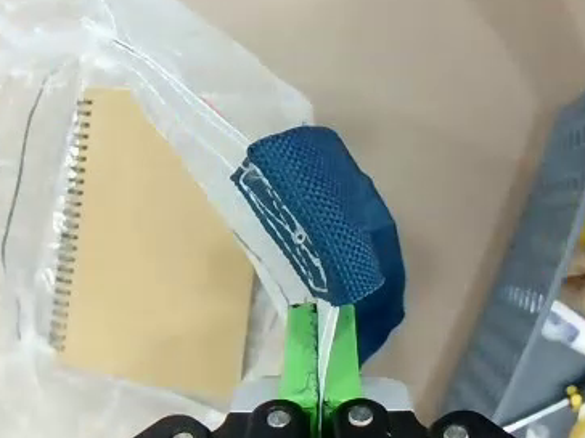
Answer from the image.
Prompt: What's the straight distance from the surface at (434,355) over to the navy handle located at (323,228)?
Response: 10.3 inches

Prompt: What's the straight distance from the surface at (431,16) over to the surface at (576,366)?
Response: 9.7 inches

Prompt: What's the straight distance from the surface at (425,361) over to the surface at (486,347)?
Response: 2.1 inches

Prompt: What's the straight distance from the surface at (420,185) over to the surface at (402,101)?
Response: 2.2 inches

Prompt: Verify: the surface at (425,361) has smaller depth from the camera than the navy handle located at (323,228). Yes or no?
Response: No

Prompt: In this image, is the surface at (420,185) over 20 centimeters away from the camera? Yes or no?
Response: Yes

